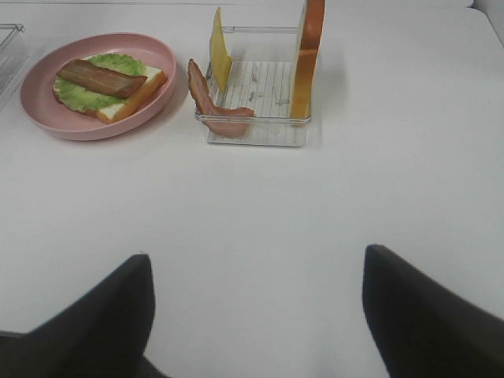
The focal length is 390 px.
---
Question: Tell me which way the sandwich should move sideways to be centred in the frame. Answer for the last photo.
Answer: right

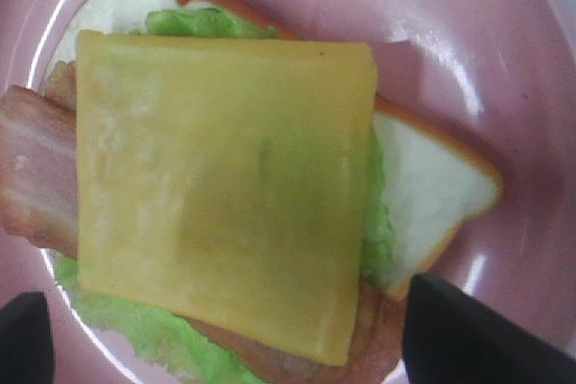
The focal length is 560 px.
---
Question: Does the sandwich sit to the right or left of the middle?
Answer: right

